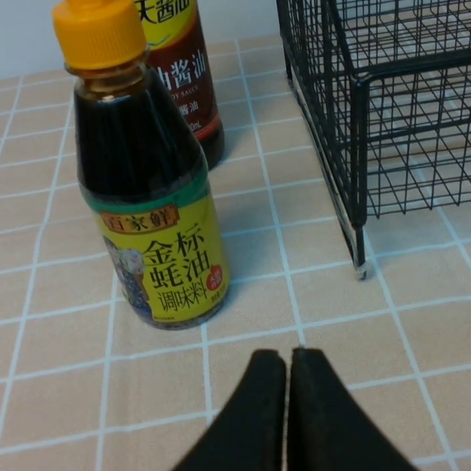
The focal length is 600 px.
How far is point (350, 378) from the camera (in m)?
0.278
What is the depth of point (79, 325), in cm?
31.5
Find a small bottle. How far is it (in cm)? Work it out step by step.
Location: (140, 154)
Opposite edges: (78, 171), (200, 145)
Size in the image = √((200 − 78)² + (171 − 145)²) = 125 px
True size ≈ 5.0 cm
Distance = focal length × true size / size in the image = 600 × 5.0 / 125 = 24.0 cm
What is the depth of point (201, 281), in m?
0.287
